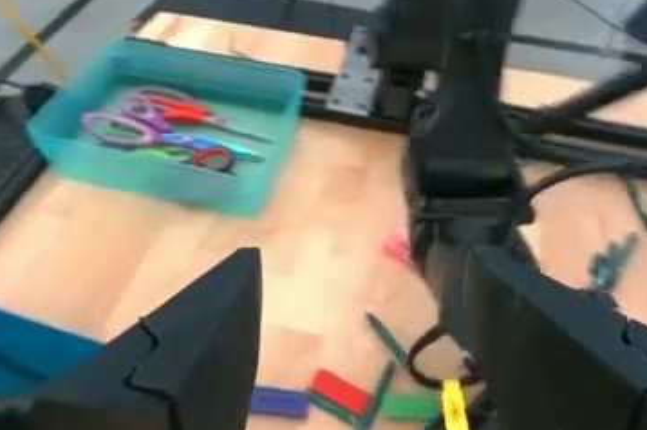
The gripper must shift which way to line up with the purple eraser seen at x=275, y=401, left or right? Reply in plain English. To bring the tool in line with the purple eraser seen at x=275, y=401, nudge it left.
how much distance between gripper fingers and the red eraser seen at x=331, y=387
Give it in inches. Reply in plain English. The distance from the fingertips to the red eraser seen at x=331, y=387 is 15.6 in.
If we only count the gripper's forward direction, how far is the purple eraser seen at x=275, y=401 from the fingertips? Give it in inches. Reply in plain English. The purple eraser seen at x=275, y=401 lies ahead of the gripper tips, along the gripper axis, by 11.0 in.
